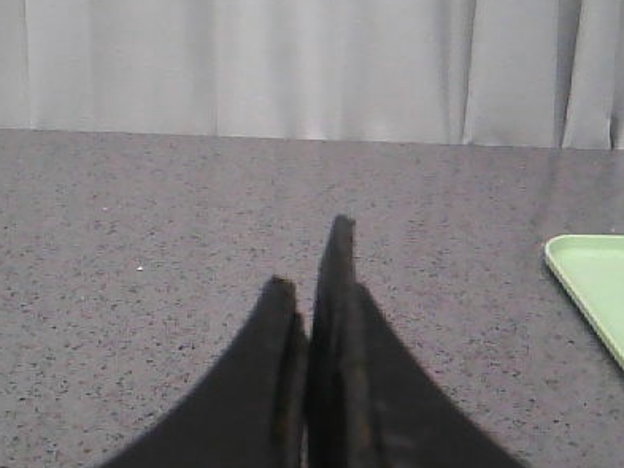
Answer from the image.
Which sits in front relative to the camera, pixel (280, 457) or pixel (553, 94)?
Pixel (280, 457)
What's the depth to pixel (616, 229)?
65.1 centimeters
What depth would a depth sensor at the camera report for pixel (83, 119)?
78.5 centimeters
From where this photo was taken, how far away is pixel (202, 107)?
78.9 centimeters
